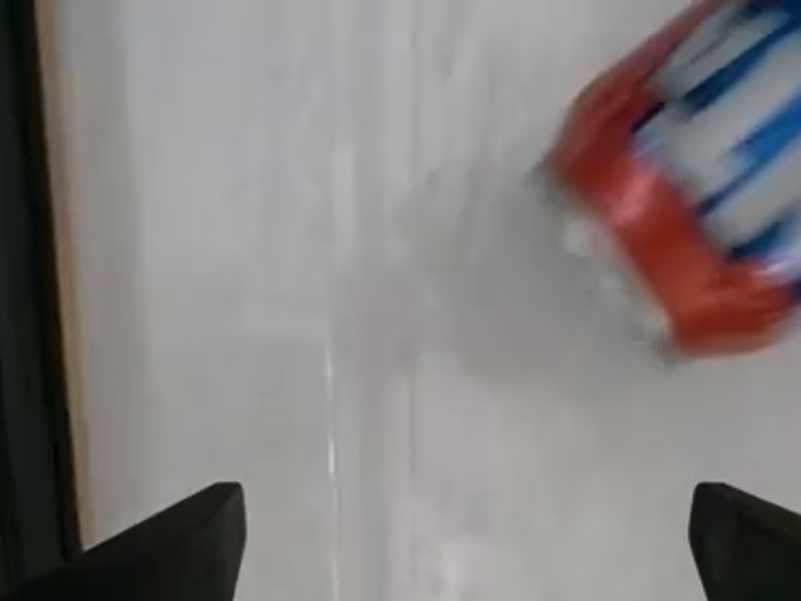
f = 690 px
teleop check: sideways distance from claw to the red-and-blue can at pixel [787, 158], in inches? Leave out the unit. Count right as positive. 2.1
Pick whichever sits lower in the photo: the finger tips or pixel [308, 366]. the finger tips
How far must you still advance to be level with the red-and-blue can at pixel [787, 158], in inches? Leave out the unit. 0.8
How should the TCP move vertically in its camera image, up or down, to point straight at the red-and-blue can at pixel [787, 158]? up
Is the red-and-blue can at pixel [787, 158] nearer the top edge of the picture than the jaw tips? yes
